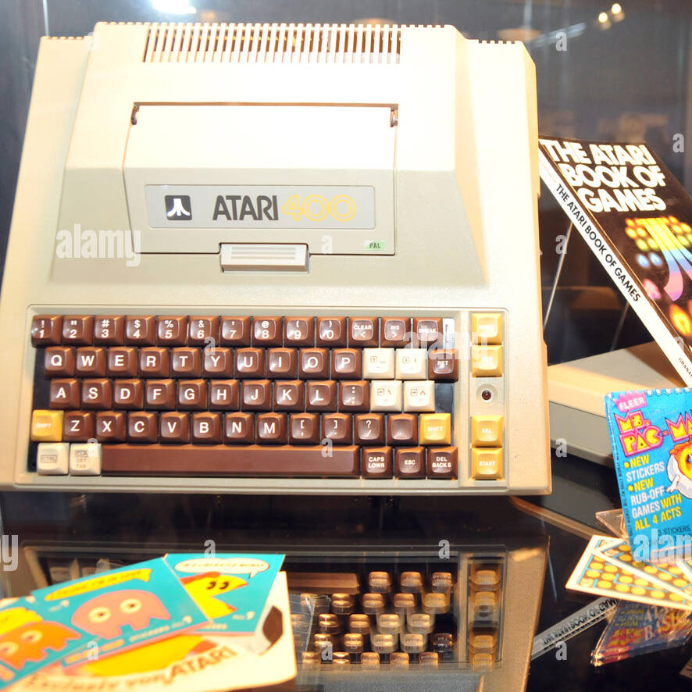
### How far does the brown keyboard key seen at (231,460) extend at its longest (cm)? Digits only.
15.6

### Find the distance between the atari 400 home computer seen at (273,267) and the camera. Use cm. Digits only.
63.9

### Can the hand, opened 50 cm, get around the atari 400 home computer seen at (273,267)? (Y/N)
Y

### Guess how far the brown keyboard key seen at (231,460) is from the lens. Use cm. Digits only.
62.0

